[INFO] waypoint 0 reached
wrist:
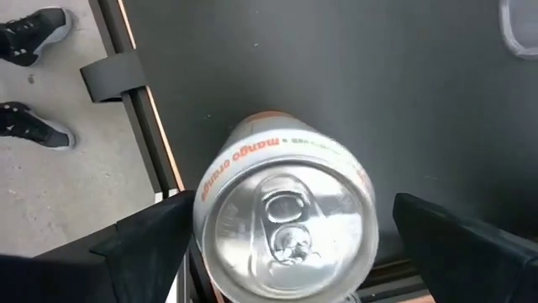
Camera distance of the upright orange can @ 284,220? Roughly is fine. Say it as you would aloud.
Eight centimetres

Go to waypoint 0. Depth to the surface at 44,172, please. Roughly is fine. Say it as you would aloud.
One hundred eleven centimetres

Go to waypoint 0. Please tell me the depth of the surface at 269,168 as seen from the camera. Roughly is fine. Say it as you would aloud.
Eight centimetres

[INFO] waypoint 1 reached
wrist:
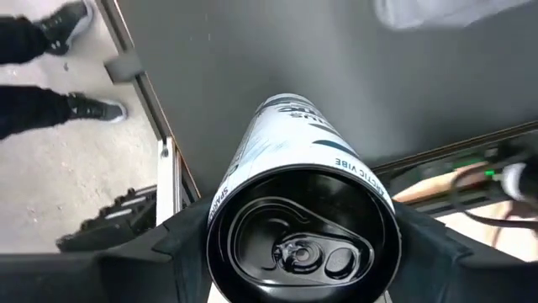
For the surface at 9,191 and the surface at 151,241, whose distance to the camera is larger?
The surface at 9,191

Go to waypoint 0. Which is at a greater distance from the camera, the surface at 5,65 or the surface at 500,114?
The surface at 5,65

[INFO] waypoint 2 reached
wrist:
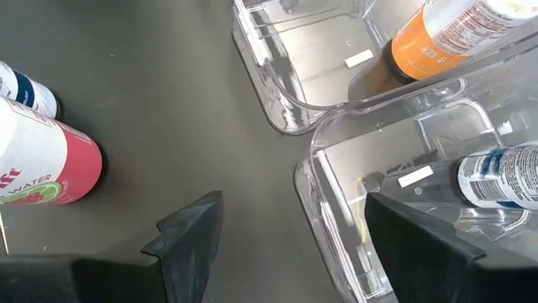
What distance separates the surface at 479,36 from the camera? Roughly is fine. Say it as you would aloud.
Twenty-one centimetres

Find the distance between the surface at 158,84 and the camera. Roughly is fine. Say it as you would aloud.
Twenty-seven centimetres

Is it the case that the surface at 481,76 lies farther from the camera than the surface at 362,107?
Yes

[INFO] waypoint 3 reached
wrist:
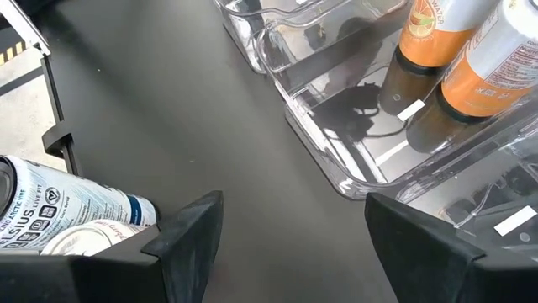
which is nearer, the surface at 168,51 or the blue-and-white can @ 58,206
The blue-and-white can @ 58,206

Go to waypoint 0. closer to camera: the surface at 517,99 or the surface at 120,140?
The surface at 517,99

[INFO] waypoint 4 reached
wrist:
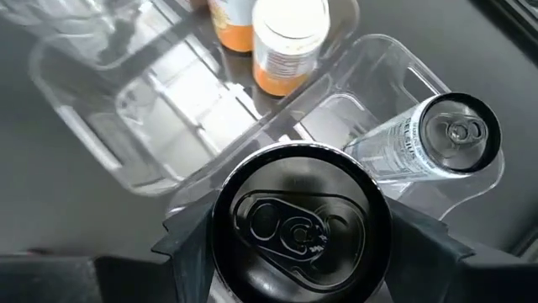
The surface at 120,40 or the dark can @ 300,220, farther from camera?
The surface at 120,40

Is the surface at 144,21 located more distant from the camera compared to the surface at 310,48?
Yes

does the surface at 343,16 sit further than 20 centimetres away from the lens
Yes

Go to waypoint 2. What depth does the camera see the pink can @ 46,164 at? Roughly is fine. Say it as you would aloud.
Seventeen centimetres

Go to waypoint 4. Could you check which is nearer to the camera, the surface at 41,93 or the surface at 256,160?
The surface at 256,160

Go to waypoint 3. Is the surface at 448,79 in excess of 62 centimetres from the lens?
No

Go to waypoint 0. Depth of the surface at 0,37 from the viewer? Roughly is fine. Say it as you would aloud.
Eighty-nine centimetres

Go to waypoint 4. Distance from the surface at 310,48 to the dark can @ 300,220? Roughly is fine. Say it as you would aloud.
Eighteen centimetres

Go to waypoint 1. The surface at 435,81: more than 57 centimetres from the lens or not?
No

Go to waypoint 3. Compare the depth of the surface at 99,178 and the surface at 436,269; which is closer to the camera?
The surface at 436,269

